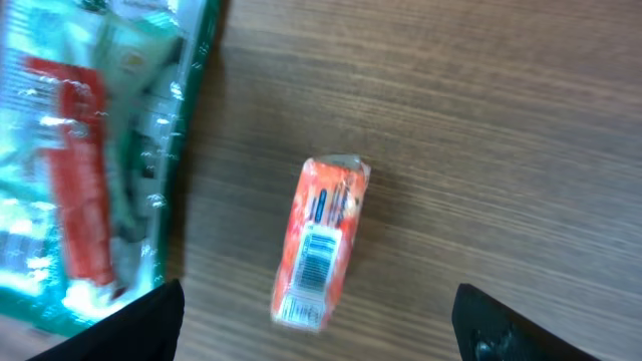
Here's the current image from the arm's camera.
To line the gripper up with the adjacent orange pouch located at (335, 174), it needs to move 0.7 cm to the right.
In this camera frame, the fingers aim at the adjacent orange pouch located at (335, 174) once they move up.
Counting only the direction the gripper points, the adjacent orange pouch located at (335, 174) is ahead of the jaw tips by 4.9 cm.
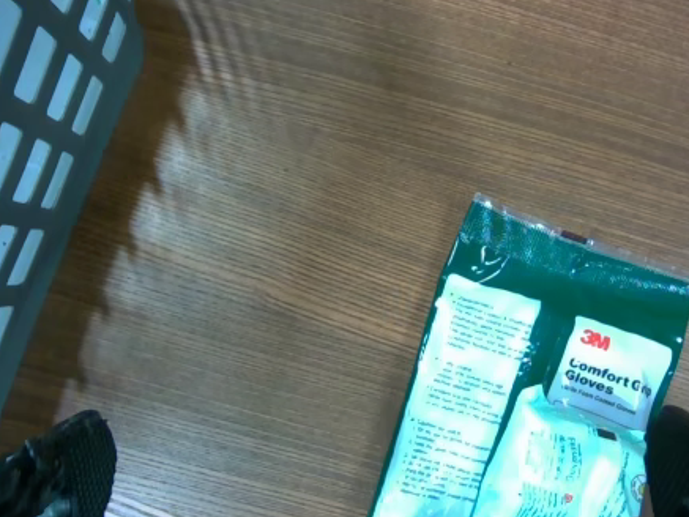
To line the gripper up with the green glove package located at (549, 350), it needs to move 8.9 cm to the right.
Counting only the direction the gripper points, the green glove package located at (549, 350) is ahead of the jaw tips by 15.1 cm.
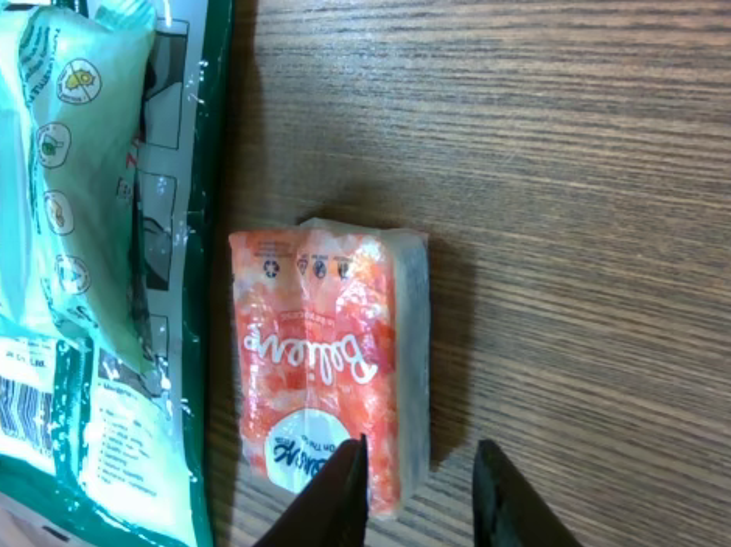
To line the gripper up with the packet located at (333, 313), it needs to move 2.2 cm to the left.
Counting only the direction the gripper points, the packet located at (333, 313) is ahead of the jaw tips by 3.9 cm.
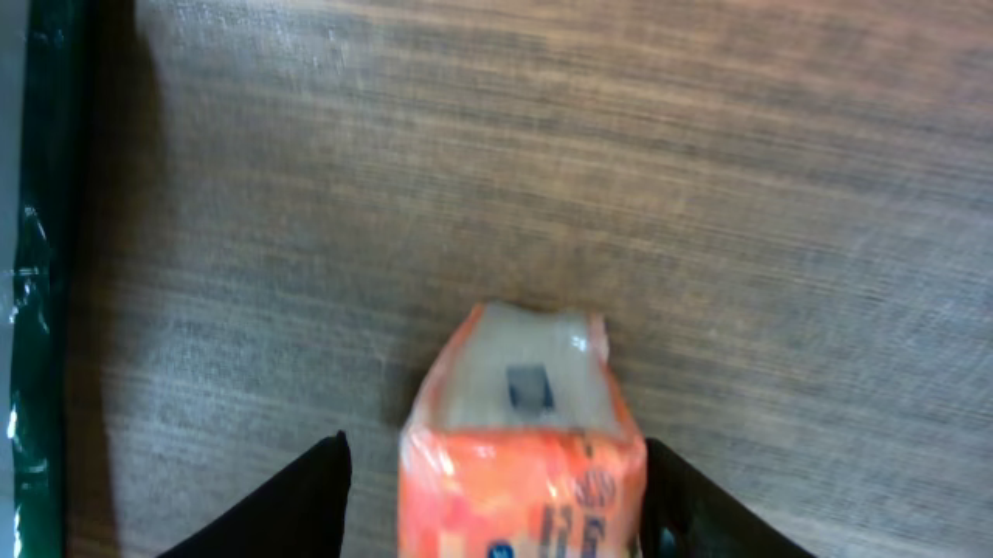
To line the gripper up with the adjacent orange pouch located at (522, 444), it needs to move 0.4 cm to the right.
